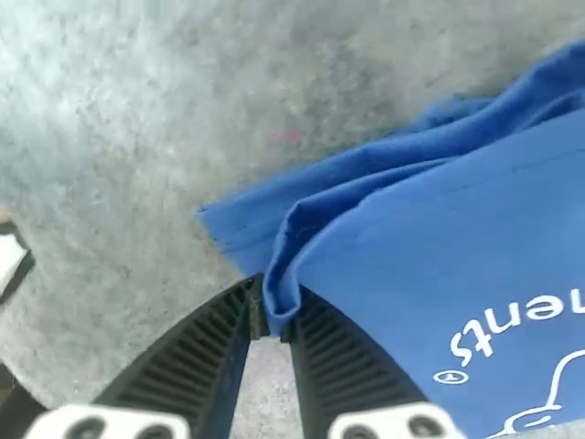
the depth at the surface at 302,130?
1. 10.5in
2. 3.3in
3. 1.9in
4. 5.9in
4.
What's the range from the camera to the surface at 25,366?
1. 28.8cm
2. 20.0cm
2.
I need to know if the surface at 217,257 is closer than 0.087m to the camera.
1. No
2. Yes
1.
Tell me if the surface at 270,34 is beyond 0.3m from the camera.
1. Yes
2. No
2.
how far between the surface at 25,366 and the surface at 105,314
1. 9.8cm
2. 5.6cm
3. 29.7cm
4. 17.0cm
2.
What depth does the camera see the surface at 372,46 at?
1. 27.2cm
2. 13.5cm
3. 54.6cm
2.
